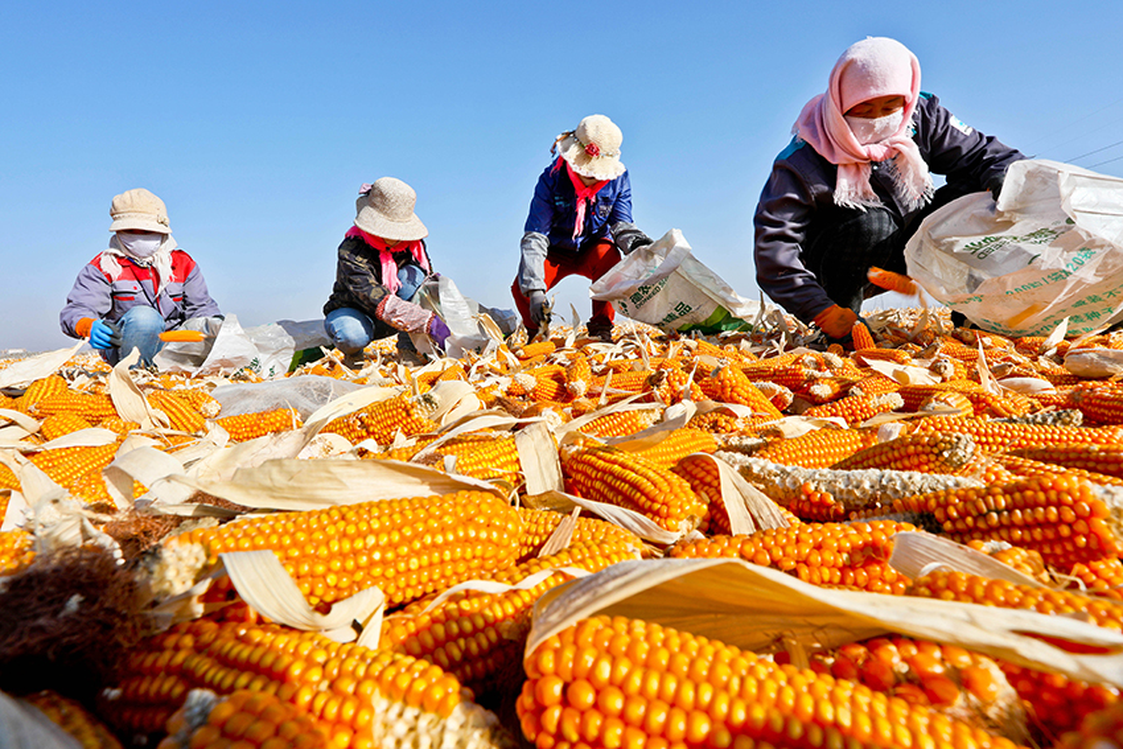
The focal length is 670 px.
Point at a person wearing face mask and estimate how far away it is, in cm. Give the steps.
Location: (862, 184)
Opposite edges: (785, 308), (920, 70)
Size in the image = √((920 − 785)² + (308 − 70)²) = 274 px
Real size ≈ 79.9 cm
Distance = focal length × real size ÷ size in the image = 670 × 79.9 ÷ 274 = 195.4 cm
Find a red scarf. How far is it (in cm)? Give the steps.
Location: (390, 255)
Opposite edges: (348, 230), (427, 272)
Size in the image = √((427 − 348)² + (272 − 230)²) = 89 px
Real size ≈ 34.8 cm
Distance = focal length × real size ÷ size in the image = 670 × 34.8 ÷ 89 = 262.0 cm
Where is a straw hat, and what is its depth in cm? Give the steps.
Location: (390, 212)
Opposite edges: (362, 194), (427, 235)
Size in the image = √((427 − 362)² + (235 − 194)²) = 77 px
Real size ≈ 29.3 cm
Distance = focal length × real size ÷ size in the image = 670 × 29.3 ÷ 77 = 254.9 cm
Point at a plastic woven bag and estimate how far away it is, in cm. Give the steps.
Location: (673, 289)
Opposite edges: (605, 274), (756, 313)
Size in the image = √((756 − 605)² + (313 − 274)²) = 156 px
Real size ≈ 51.1 cm
Distance = focal length × real size ÷ size in the image = 670 × 51.1 ÷ 156 = 219.5 cm
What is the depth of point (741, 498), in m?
0.787
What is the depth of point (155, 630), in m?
0.629
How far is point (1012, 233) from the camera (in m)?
1.572
